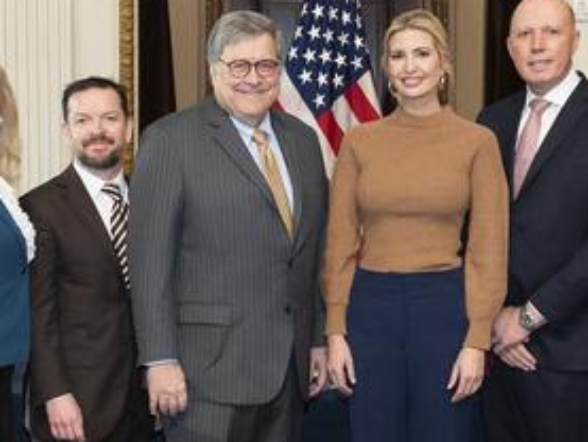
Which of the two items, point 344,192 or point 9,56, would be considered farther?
point 9,56

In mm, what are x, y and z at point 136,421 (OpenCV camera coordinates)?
(-379, 484, 2661)

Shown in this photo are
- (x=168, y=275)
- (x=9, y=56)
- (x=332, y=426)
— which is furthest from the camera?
(x=9, y=56)

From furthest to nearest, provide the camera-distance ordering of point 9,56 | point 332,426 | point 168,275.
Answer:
point 9,56 → point 332,426 → point 168,275

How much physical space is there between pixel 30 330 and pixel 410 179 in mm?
946

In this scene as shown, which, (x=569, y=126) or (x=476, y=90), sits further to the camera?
(x=476, y=90)

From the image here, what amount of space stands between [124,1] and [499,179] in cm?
336

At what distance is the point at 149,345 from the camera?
248 cm

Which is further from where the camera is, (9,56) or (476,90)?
(476,90)

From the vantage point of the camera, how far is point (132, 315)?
2.58 metres

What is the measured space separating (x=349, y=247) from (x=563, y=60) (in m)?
0.71

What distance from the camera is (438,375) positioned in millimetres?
2643

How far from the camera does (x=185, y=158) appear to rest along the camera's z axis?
2531mm

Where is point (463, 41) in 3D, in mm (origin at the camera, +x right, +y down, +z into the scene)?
(1299, -1372, 8617)

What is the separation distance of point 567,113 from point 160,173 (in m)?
1.01

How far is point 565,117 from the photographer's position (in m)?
2.74

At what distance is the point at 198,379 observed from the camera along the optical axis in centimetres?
252

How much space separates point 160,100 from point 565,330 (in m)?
3.80

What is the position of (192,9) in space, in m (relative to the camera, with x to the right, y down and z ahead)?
(-0.79, -1.63, 8.62)

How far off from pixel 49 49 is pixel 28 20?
0.57 ft

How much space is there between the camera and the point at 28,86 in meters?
5.48

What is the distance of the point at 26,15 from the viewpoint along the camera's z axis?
5452 millimetres

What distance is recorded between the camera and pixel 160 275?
2.47 meters
